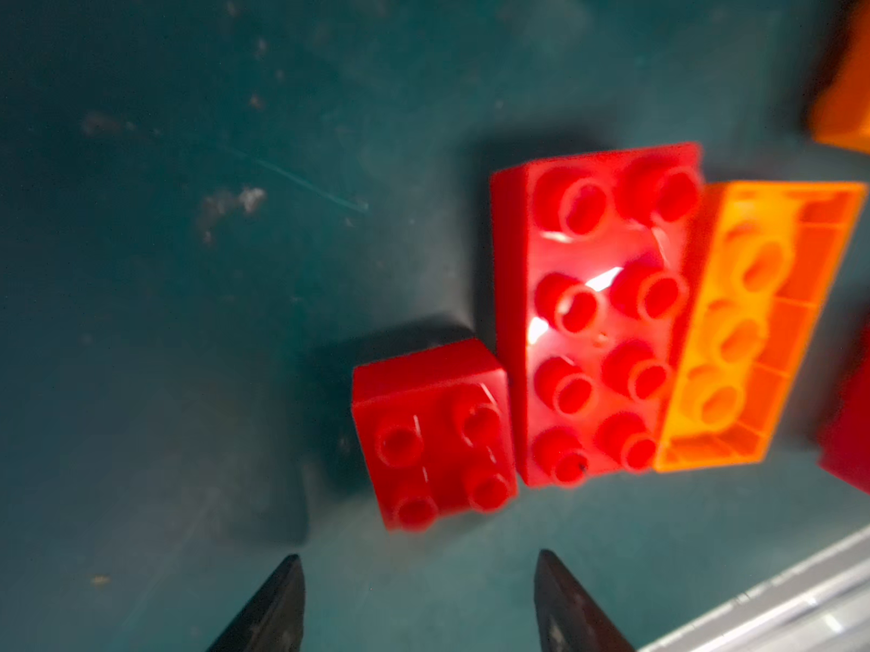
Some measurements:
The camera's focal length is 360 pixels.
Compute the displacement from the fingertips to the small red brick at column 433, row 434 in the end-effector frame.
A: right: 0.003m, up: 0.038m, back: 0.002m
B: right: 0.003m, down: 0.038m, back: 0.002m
A
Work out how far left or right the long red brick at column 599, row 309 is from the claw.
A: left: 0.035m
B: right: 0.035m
B
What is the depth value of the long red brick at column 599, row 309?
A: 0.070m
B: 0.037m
A
